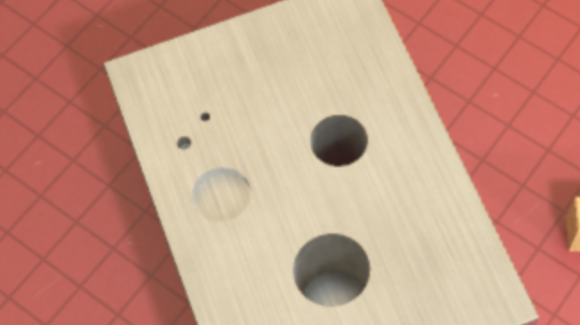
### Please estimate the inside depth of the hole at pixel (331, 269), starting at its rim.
44 millimetres

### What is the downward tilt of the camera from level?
64 degrees

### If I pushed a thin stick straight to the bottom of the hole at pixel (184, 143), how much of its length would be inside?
6 millimetres

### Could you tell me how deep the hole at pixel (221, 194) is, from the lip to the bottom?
6 millimetres

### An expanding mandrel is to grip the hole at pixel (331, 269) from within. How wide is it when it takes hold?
30 millimetres

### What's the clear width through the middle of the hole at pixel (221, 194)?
24 millimetres

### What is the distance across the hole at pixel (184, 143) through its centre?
6 millimetres

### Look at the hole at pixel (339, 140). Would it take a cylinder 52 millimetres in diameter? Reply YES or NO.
NO

